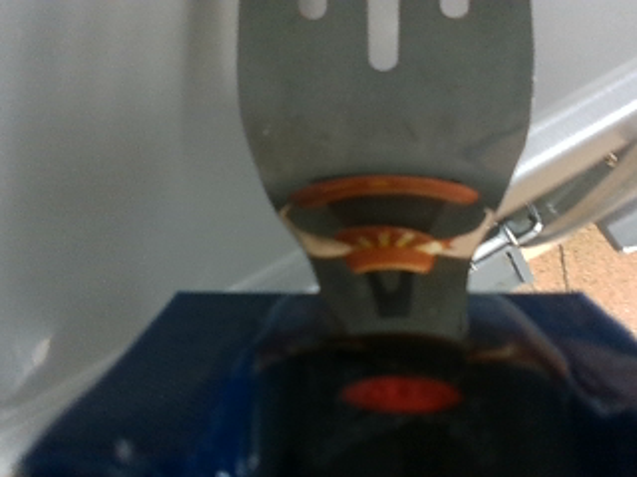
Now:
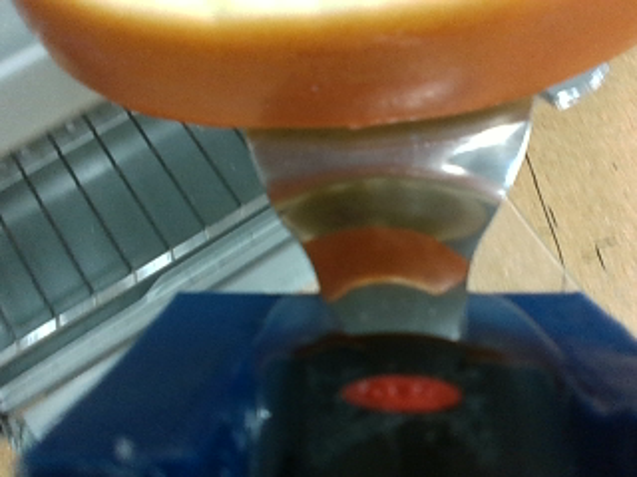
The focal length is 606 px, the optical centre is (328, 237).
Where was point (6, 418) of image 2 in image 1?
out of view
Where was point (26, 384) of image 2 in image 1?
out of view
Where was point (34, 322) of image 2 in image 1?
out of view
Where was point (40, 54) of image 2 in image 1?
hidden
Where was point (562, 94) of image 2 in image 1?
[631, 252]
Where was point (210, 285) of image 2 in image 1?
hidden
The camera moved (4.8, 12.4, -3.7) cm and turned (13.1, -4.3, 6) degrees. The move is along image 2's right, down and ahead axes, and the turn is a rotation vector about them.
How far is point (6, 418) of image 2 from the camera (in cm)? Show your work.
In image 1: out of view, so can't triangulate
Depth by eye ≈ 29.4 cm
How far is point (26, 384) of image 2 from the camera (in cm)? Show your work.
In image 1: out of view, so can't triangulate
Depth by eye ≈ 28.9 cm
